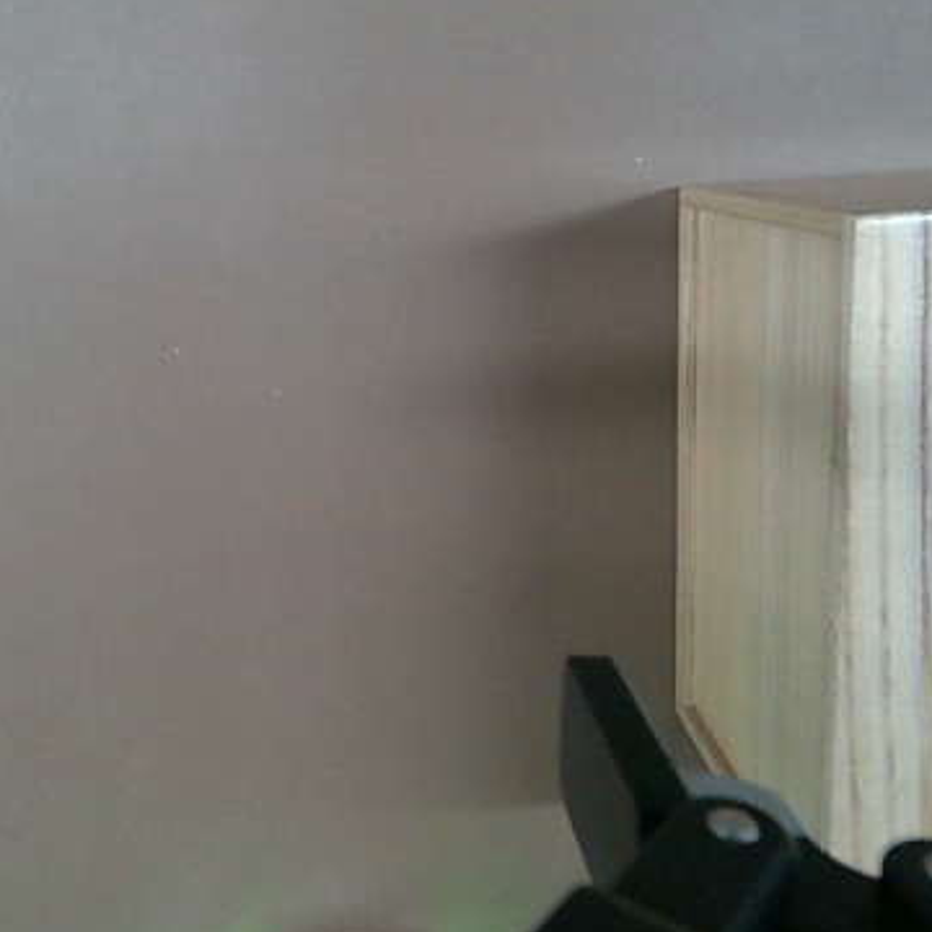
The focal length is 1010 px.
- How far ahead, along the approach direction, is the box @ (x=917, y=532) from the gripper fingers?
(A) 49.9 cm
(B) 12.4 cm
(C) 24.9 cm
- (C) 24.9 cm
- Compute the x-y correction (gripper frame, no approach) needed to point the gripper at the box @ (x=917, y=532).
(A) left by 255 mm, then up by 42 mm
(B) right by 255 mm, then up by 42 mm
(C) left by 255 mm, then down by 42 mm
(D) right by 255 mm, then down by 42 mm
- (D) right by 255 mm, then down by 42 mm
